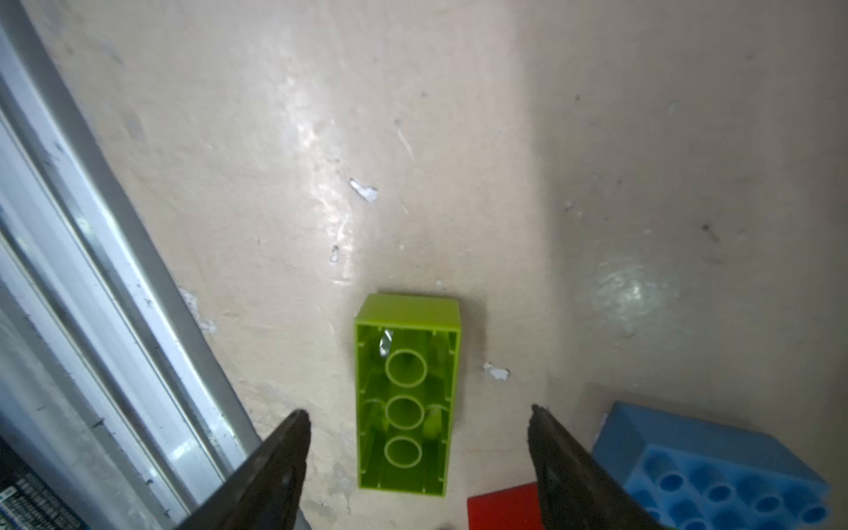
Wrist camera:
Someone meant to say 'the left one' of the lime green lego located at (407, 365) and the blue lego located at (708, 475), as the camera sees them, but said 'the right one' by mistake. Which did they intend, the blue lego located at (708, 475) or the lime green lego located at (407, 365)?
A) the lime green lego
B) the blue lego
A
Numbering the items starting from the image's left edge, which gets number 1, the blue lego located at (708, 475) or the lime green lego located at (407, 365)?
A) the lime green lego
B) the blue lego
A
